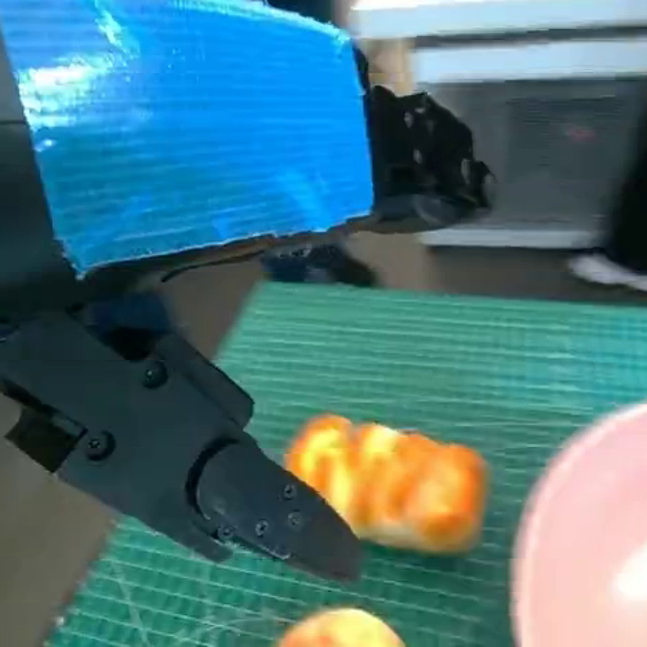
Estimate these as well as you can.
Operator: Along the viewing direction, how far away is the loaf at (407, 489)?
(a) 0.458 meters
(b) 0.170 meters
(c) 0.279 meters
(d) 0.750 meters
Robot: c
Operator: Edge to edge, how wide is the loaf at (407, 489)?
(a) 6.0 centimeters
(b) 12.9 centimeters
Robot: a
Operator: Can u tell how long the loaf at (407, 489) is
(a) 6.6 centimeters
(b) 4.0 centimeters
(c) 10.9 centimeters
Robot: c
